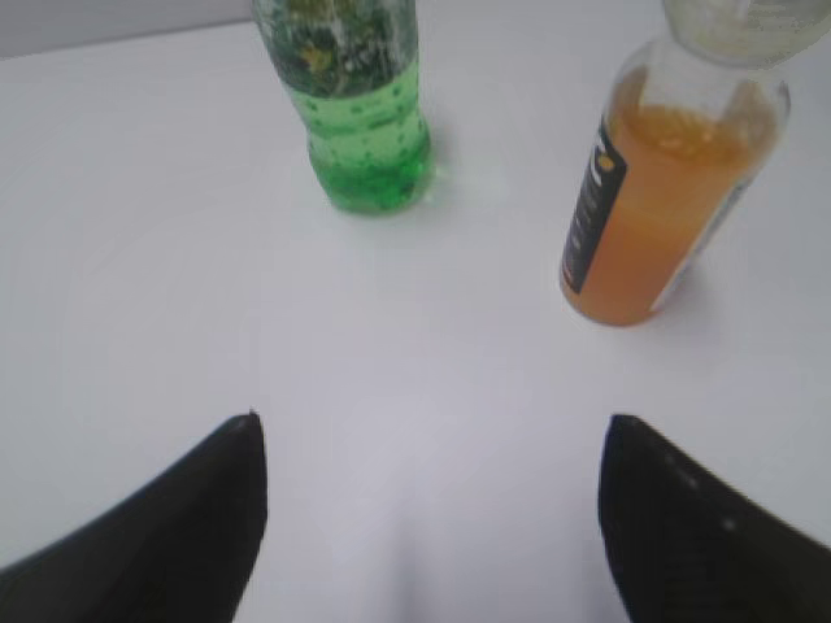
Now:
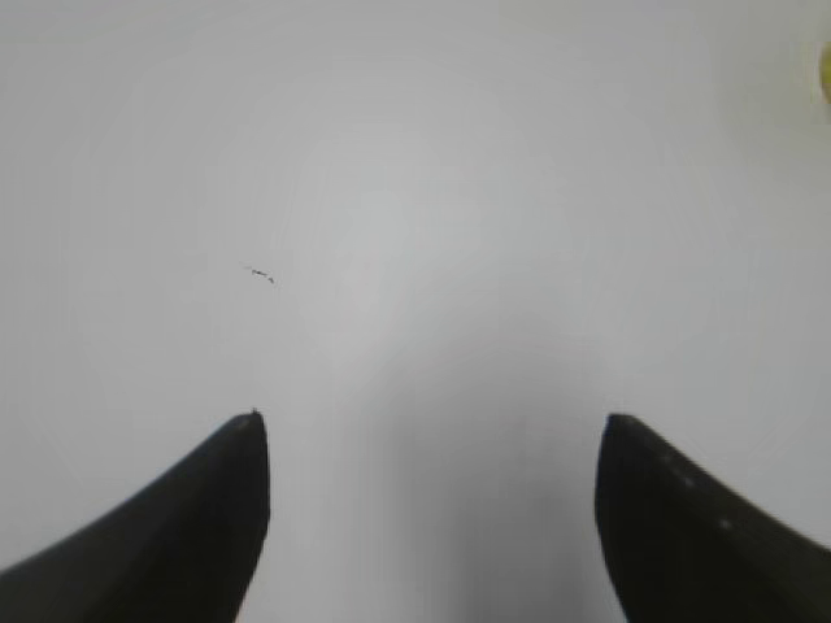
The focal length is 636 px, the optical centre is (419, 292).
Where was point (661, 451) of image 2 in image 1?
on the gripper
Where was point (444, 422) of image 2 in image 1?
out of view
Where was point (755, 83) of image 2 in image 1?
out of view
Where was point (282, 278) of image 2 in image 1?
out of view
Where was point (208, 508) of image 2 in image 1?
on the gripper
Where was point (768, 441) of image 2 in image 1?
out of view
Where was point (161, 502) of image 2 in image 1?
on the gripper
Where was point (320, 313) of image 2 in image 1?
out of view
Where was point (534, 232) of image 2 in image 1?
out of view
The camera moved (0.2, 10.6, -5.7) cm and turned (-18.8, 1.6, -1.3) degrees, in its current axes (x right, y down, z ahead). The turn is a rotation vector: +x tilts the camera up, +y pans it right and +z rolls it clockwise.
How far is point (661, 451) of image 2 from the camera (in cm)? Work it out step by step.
Same point in image 1: it moves with the camera, so can't triangulate
Depth by eye: about 10.1 cm
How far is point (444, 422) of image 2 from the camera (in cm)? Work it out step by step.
Same point in image 1: out of view, so can't triangulate
Depth by eye: about 30.8 cm
